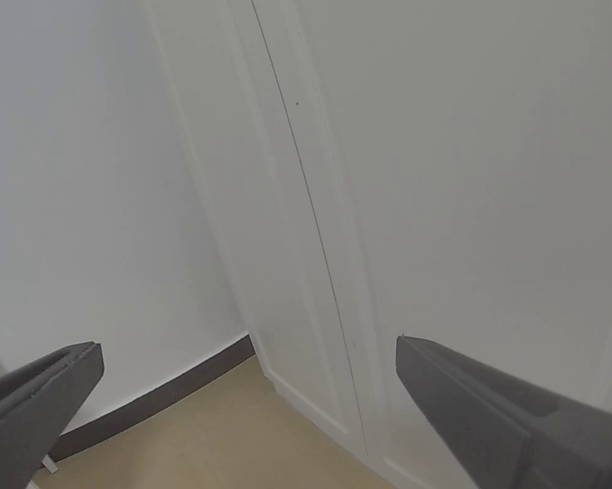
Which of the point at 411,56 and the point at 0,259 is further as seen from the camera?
the point at 0,259

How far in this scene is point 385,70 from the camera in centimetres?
24.4

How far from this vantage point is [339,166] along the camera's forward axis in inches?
13.26

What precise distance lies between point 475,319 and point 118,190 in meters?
0.83

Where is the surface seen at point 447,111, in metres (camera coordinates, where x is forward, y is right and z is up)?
(0.226, 0.113, 0.097)

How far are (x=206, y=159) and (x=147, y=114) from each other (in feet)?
1.18

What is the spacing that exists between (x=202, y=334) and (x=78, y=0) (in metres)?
1.09

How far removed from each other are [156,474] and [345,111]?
98.0cm

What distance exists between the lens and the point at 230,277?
782 mm

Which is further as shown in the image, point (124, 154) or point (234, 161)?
point (124, 154)

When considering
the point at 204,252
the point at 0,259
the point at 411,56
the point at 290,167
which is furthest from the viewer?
the point at 204,252

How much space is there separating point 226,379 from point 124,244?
1.905ft

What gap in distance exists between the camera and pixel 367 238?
0.36 m

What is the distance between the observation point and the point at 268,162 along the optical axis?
43.1 centimetres

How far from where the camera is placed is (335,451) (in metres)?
0.75

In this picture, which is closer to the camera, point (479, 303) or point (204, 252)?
point (479, 303)

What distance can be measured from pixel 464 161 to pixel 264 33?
25.8cm

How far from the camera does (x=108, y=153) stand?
71.5 centimetres

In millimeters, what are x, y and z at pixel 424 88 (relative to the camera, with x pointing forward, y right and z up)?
(230, 98, 119)

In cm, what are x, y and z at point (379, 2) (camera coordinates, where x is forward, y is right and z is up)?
(21.1, 6.8, 19.0)

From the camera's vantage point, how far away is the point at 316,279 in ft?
1.57

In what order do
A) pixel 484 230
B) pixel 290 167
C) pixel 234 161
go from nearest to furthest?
pixel 484 230
pixel 290 167
pixel 234 161

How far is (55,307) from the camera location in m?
0.69
